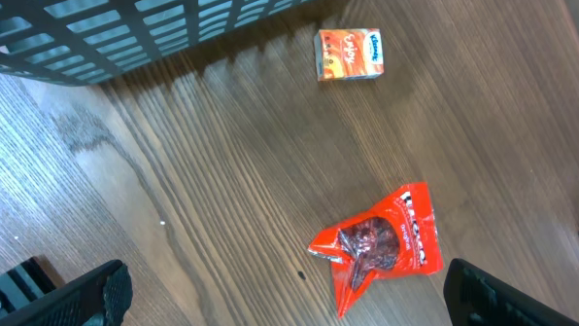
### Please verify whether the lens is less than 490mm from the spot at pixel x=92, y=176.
yes

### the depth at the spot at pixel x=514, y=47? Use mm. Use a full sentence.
The estimated depth of the spot at pixel x=514, y=47 from the camera is 432mm.

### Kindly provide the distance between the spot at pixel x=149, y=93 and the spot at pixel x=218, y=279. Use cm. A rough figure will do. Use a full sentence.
The vector from the spot at pixel x=149, y=93 to the spot at pixel x=218, y=279 has a length of 21cm.

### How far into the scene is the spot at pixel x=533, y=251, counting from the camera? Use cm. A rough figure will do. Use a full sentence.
From the viewpoint of this photo, the spot at pixel x=533, y=251 is 44cm away.

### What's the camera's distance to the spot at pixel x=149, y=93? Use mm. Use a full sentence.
Relative to the camera, the spot at pixel x=149, y=93 sits at a depth of 327mm.

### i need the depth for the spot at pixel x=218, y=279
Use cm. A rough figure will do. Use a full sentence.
The camera sees the spot at pixel x=218, y=279 at a depth of 34cm.

